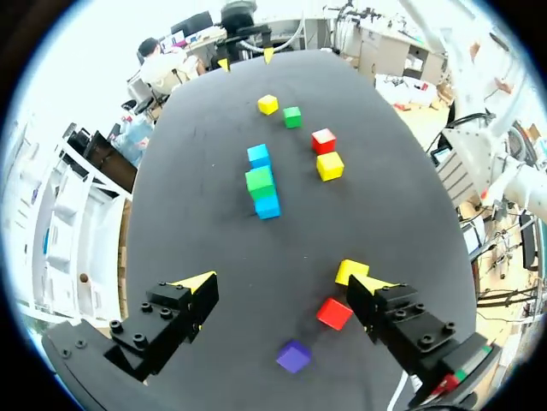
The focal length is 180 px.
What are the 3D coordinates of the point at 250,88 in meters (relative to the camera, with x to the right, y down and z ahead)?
(-0.089, -0.346, 0.427)

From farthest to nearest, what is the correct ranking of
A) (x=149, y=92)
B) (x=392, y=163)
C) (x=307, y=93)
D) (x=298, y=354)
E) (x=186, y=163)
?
(x=149, y=92)
(x=307, y=93)
(x=186, y=163)
(x=392, y=163)
(x=298, y=354)

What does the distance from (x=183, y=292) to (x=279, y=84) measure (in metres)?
0.527

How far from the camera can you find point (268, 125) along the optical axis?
1.148ft

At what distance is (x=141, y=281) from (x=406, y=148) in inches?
23.26

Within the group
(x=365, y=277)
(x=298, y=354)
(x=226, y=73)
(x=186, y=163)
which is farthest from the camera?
(x=226, y=73)

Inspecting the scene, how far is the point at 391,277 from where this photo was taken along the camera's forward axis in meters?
0.210

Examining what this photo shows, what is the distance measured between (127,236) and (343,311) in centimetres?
43.7

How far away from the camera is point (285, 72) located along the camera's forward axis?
44.9cm

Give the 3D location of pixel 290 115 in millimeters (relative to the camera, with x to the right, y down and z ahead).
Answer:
(16, -182, 314)

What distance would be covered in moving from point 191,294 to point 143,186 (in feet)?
1.342

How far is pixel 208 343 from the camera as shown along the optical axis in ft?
0.657

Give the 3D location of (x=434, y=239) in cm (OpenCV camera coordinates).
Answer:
(25.5, 4.9, 21.7)

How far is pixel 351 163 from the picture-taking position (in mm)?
291

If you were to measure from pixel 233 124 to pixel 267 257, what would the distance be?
0.984 ft

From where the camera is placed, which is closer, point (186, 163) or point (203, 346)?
point (203, 346)

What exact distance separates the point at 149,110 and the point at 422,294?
2.715 metres

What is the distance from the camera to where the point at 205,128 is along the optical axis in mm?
380

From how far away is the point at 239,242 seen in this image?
0.855 ft

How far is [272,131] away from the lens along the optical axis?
1.119 feet

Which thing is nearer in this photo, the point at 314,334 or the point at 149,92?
the point at 314,334

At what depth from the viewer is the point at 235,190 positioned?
0.974 ft

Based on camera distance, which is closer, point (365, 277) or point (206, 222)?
point (365, 277)
